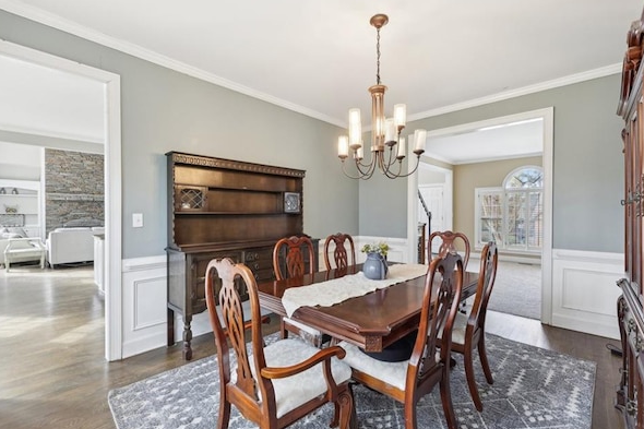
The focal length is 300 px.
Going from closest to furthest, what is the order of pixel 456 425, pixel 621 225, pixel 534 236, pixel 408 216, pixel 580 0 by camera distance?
1. pixel 456 425
2. pixel 580 0
3. pixel 621 225
4. pixel 408 216
5. pixel 534 236

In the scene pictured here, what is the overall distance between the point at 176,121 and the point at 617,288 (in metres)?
4.63

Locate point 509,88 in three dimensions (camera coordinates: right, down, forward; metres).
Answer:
(2.13, -1.43, 3.45)

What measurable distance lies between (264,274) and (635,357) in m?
2.73

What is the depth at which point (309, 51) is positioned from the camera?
2.66m

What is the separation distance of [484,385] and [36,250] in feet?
26.4

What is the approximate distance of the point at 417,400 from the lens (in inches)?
56.2

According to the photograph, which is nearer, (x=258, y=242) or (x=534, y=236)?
(x=258, y=242)

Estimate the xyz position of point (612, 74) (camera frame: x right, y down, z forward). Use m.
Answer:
(2.84, -1.37, 2.96)

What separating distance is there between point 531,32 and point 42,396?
4.44 meters

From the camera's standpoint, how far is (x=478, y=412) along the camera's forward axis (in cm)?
187

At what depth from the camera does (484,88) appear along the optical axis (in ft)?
11.3

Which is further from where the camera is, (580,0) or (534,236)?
(534,236)

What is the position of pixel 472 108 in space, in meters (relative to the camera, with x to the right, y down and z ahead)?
(1.91, -1.35, 3.85)

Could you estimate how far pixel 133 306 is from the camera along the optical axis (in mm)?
2676

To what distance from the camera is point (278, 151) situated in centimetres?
389

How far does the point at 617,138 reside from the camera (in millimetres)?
2987

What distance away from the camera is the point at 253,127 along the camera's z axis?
141 inches

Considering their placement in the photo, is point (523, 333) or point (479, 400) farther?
point (523, 333)

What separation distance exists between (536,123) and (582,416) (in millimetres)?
4483

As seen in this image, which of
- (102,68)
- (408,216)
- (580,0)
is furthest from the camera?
(408,216)

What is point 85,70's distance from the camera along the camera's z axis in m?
2.39

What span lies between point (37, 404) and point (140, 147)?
6.52 feet
